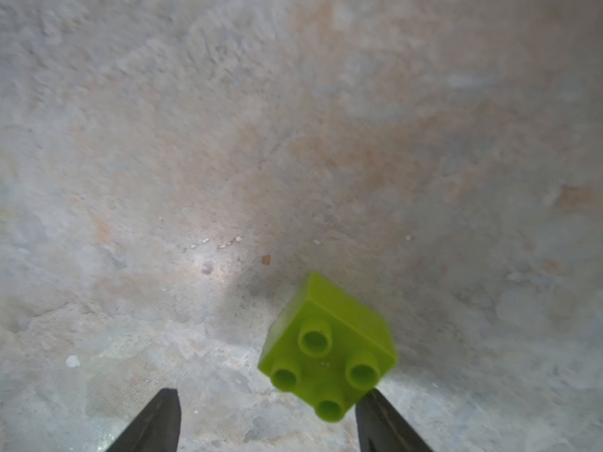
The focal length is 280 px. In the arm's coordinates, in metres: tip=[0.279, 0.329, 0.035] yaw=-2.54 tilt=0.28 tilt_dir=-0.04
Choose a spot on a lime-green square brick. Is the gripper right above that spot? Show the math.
Lime-green square brick: at (329, 353)
Spot straight below the gripper: (279, 358)
Gap right in the image ≈ 0.019 m
Gap up in the image ≈ 0.022 m
Image right, in the arm's axes = (cos(yaw), sin(yaw)) = (cos(-2.54), sin(-2.54)) = (-0.824, -0.566)
Image up, in the arm's axes = (-sin(yaw), cos(yaw)) = (0.566, -0.824)
Move = gap right · image right + gap up · image up = 0.019 · (-0.824, -0.566) + 0.022 · (0.566, -0.824) = (-0.003, -0.029) m
New position = tip + move = (0.279, 0.329) + (-0.003, -0.029) = (0.276, 0.300) m
Length of the move = √((-0.003)² + (-0.029)²) = 0.029 m
Lined up (within 0.02 m)? 0.029 ≥ 0.02, so no
